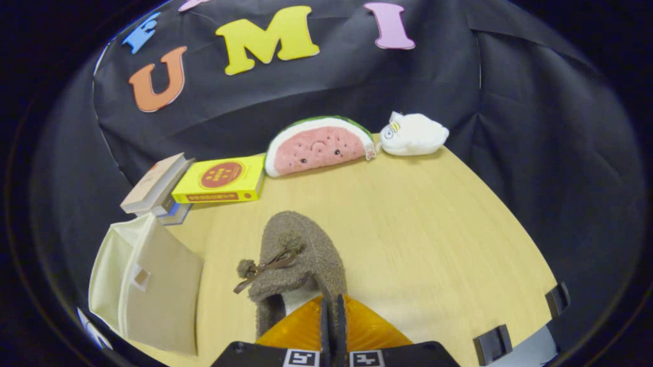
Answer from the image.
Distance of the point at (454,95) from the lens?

71.7 cm.

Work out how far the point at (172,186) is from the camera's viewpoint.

Around 50.9 cm.

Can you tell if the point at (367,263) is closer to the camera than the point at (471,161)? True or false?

True.

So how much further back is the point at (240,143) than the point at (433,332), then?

My estimate is 62.5 cm.

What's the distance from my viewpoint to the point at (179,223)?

The depth is 45.4 cm.

